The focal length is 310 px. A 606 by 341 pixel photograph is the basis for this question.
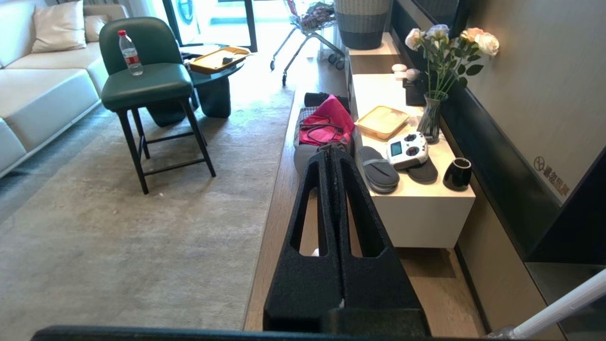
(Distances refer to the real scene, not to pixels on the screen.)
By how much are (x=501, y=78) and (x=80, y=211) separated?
2064 mm

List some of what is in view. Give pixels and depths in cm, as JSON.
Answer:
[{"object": "floor", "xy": [279, 199], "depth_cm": 168.7}, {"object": "rug", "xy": [141, 237], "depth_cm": 151.0}]

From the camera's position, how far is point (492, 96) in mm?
1082

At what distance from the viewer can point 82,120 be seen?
2.451 metres

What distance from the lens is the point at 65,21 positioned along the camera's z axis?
8.439 feet

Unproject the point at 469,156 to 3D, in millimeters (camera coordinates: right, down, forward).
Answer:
(685, -53, 1244)

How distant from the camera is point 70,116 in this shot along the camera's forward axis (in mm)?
2176

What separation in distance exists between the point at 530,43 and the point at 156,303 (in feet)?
5.249

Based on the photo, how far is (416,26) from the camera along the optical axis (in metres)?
2.026

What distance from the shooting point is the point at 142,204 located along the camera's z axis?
168.4 centimetres

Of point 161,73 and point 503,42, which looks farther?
point 161,73

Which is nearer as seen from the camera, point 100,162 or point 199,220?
point 199,220

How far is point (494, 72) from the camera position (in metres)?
1.070

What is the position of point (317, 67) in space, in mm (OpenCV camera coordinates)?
(159, -1026, 3101)

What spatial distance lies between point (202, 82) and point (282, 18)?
3268 mm

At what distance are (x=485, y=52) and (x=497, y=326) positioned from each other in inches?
37.47

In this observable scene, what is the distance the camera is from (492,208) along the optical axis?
1075mm

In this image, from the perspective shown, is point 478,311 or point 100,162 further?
point 100,162
